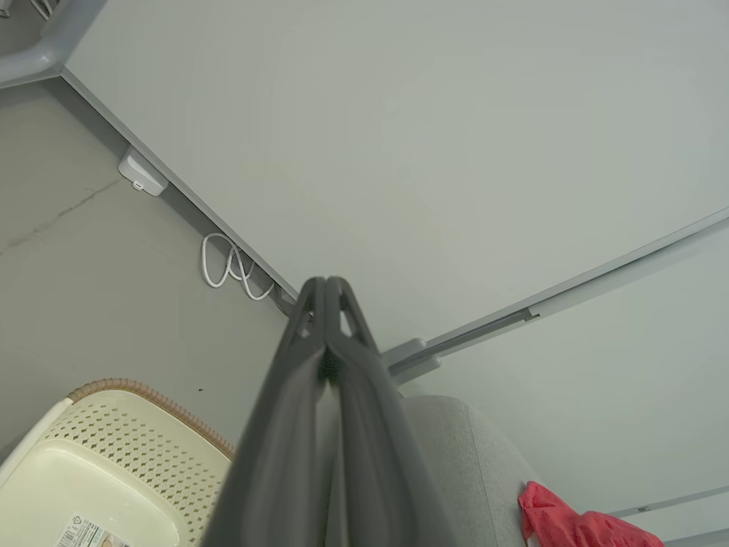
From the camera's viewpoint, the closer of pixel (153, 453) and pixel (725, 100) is pixel (153, 453).
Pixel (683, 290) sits 82.5 cm from the camera.
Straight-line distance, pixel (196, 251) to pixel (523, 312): 75.1 cm.
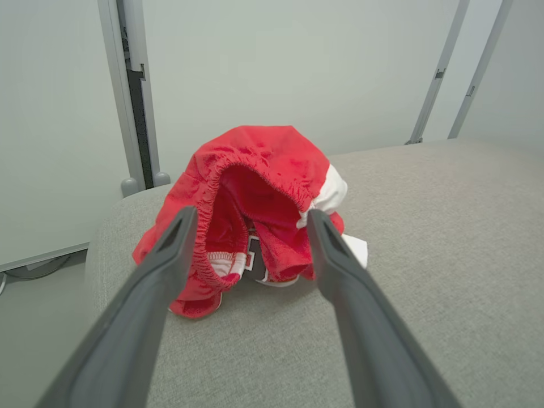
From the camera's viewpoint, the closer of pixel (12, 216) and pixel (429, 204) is pixel (429, 204).
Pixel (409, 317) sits 25.6 cm from the camera.
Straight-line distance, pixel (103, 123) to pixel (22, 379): 52.9 cm.
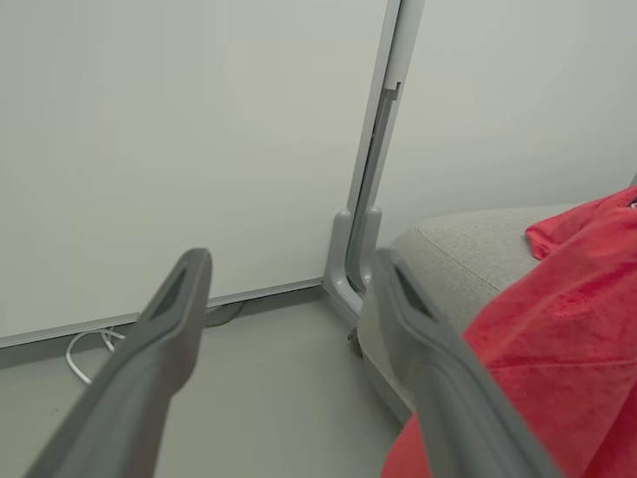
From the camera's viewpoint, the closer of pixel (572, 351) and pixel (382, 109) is pixel (572, 351).
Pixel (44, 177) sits 56.8 cm from the camera.
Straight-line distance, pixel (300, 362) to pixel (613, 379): 67.9 cm.
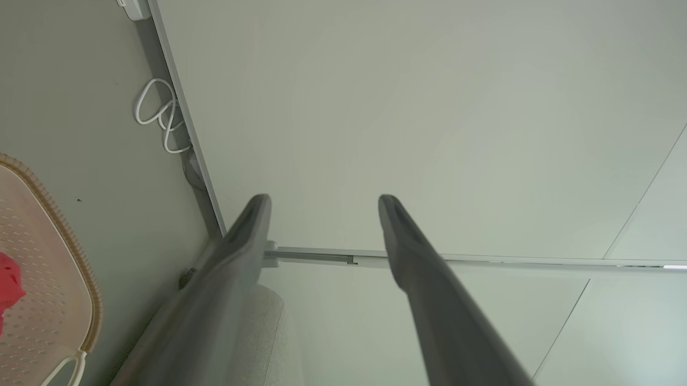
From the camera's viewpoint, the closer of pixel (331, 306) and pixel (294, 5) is pixel (294, 5).
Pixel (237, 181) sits 81.4 cm from the camera.
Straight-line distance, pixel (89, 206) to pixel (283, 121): 43.0 cm.
